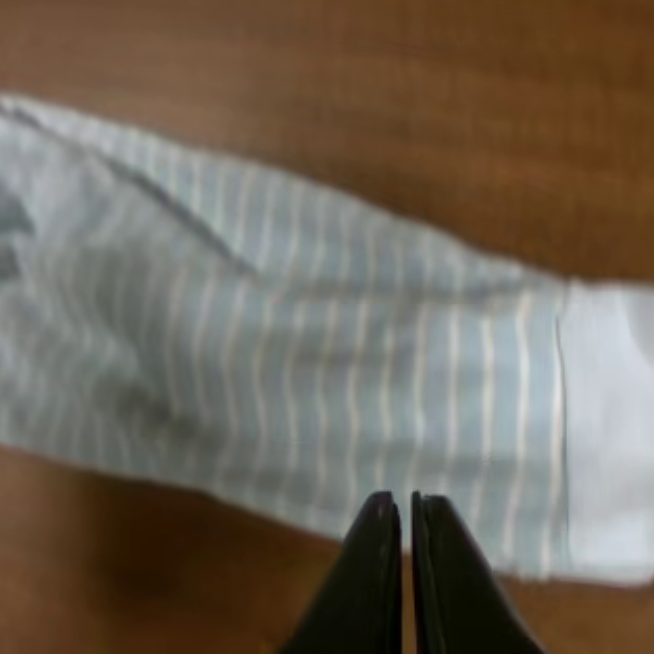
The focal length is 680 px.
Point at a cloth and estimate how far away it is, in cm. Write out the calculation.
Pixel: (115, 298)
Edges: (240, 506), (331, 189)
Apparent size = √((331 - 240)² + (506 - 189)²) = 330 px
True size ≈ 10.3 cm
Depth = focal length · true size / apparent size = 680 · 10.3 / 330 = 21.2 cm
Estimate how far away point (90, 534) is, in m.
0.21
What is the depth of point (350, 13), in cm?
22.8
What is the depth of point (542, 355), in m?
0.19
